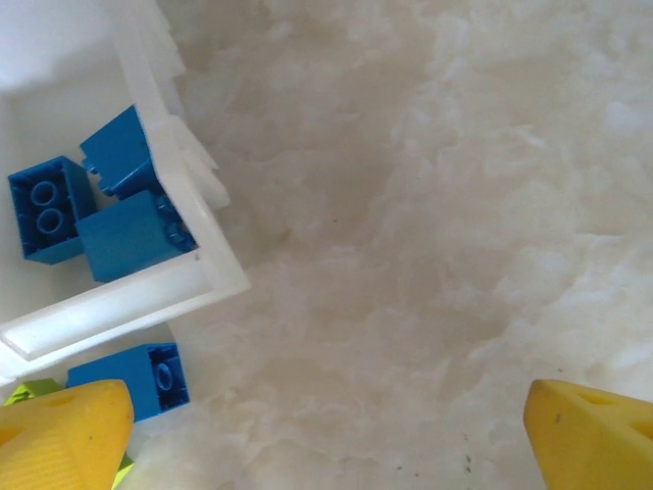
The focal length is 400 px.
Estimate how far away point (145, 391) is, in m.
0.175
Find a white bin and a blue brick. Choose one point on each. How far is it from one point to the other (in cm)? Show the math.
White bin: at (80, 60), depth ≈ 23.7 cm
Blue brick: at (148, 368), depth ≈ 17.7 cm
Offset in the image plane ≈ 17.9 cm
Depth offset = 23.7 - 17.7 = 6.0 cm
Distance = sqrt(offset in the image plane^2 + depth offset^2) = sqrt(17.9^2 + 6.0^2) = 18.9 cm
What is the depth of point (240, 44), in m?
0.246
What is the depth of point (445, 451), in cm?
18.9
